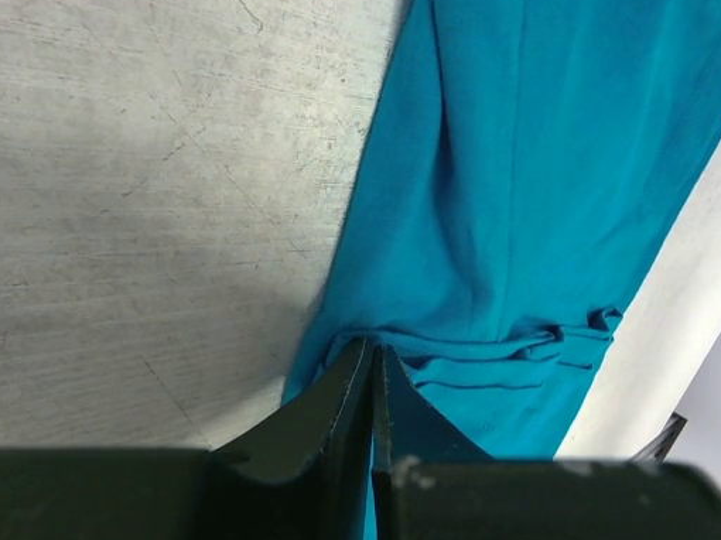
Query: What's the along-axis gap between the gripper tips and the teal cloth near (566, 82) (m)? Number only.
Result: 0.059
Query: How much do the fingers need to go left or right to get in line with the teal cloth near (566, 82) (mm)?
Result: right: 53
